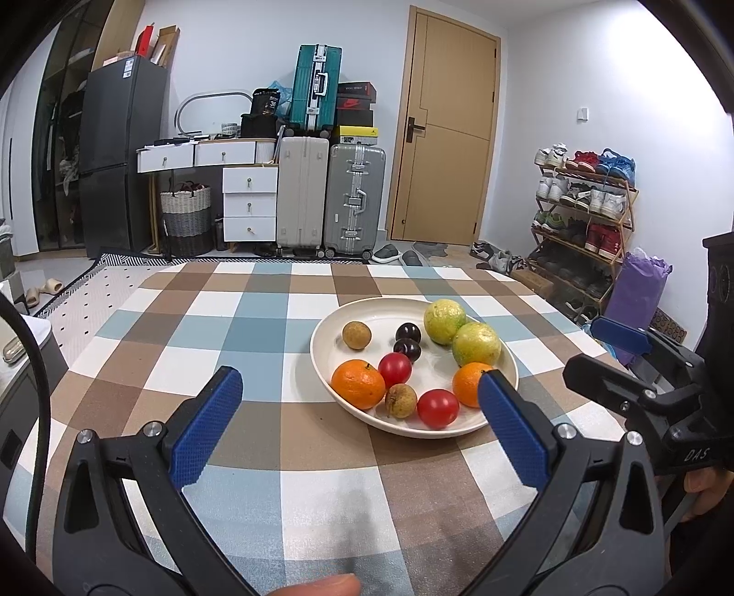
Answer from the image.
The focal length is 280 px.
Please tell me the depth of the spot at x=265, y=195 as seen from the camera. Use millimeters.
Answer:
1710 millimeters
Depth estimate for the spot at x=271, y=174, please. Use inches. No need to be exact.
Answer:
65 inches
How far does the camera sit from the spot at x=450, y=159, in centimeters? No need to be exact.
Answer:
228 centimeters
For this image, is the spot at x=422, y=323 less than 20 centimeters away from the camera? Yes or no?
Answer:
No
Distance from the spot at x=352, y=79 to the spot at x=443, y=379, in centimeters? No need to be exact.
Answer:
227 centimeters
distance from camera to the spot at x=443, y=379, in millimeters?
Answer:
266 millimeters
